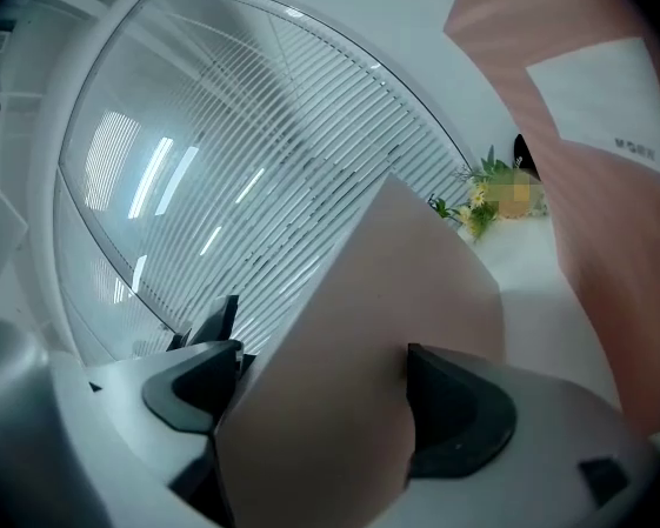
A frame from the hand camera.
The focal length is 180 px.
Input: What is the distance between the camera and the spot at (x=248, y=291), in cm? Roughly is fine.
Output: Its depth is about 50 centimetres.
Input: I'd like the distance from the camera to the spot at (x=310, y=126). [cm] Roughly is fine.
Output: Depth: 36 centimetres.
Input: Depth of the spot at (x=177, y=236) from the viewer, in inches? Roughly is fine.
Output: Estimated at 17 inches.
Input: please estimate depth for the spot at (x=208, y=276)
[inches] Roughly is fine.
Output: Around 19 inches.
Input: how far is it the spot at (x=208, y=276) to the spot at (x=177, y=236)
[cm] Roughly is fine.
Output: 16 centimetres or so.
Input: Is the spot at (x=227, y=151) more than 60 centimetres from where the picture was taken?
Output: no
